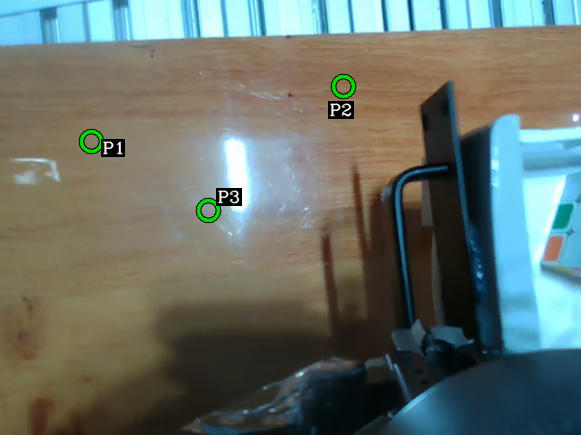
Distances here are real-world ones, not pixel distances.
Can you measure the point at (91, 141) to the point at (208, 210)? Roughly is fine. 0.09 m
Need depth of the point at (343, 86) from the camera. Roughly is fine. 0.39 m
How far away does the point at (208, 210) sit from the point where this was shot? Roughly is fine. 0.38 m
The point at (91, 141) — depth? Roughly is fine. 0.37 m
